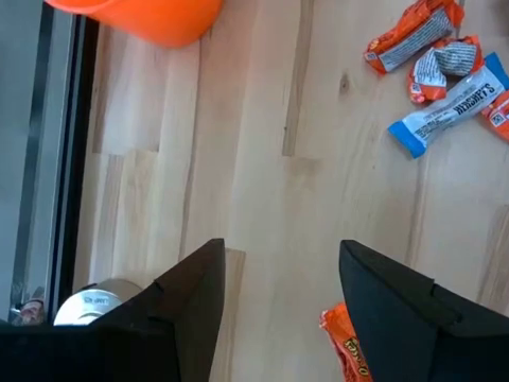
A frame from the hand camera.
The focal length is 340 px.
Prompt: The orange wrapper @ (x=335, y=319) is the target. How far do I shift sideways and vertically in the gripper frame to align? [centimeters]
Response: Shift 6.0 centimeters to the right and 14.5 centimeters down.

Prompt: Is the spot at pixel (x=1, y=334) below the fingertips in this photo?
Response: Yes.

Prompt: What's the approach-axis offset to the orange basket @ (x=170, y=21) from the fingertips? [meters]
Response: It's 0.227 meters.

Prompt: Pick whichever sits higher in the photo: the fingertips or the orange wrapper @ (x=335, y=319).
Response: In the photo, the fingertips appear higher than the orange wrapper @ (x=335, y=319).

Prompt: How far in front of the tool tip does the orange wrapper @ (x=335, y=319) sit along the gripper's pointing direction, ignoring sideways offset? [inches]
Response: Estimated 5.6 inches.

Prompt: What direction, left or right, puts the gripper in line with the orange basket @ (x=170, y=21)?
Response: That's left.

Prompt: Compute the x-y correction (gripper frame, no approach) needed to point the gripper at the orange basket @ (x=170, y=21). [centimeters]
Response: Aligning the claw with the orange basket @ (x=170, y=21) in the gripper frame takes 8.1 centimeters to the left and 9.4 centimeters up.

